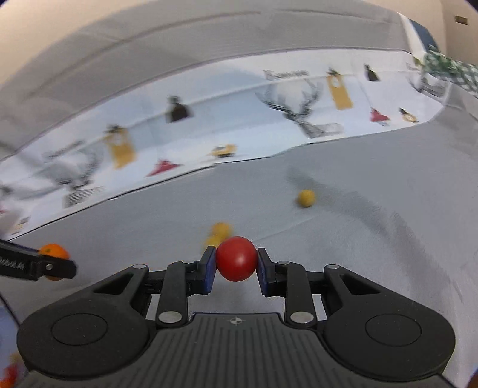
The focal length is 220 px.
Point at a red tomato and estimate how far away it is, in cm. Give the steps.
Position in the image: (236, 255)
Endpoints: (236, 236), (236, 281)
Size in pixels = 281 - 236 = 45 px
Physical size ≈ 2.9 cm
Distance = focal length · physical size / size in pixels = 220 · 2.9 / 45 = 14.2 cm
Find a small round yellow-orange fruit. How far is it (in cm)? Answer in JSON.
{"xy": [306, 198], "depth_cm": 32.9}
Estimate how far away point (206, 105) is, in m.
0.511
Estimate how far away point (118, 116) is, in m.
0.473
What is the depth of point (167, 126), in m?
0.514
